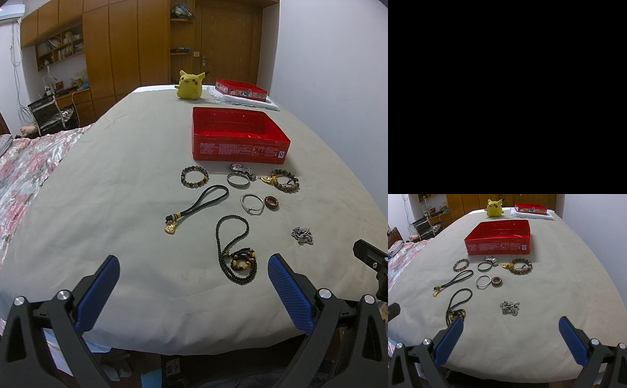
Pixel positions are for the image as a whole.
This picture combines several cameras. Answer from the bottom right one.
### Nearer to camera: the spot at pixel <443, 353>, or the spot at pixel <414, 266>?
The spot at pixel <443, 353>

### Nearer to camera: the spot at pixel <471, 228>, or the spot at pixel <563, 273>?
The spot at pixel <563, 273>

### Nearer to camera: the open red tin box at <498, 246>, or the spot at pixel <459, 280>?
The spot at pixel <459, 280>

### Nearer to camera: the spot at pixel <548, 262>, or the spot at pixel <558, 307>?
The spot at pixel <558, 307>

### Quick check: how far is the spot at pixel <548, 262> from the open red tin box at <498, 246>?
Approximately 18.5 centimetres

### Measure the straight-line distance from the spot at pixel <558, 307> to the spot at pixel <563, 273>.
Approximately 13.3 centimetres

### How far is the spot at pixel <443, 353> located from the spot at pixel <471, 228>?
Approximately 76.9 centimetres

